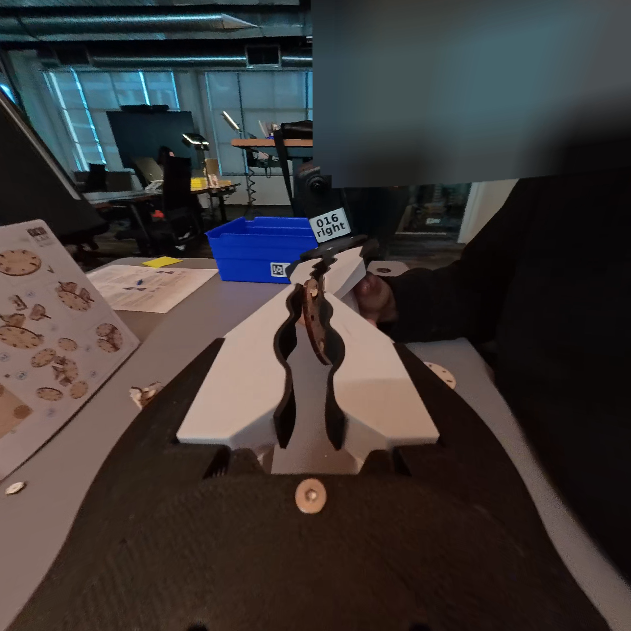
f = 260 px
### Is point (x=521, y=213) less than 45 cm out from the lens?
Yes.

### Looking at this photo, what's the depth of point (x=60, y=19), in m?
3.741

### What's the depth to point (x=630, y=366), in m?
0.171

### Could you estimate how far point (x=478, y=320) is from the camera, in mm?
358

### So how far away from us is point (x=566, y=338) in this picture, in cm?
21.2

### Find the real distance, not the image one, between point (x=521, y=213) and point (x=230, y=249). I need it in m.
0.457

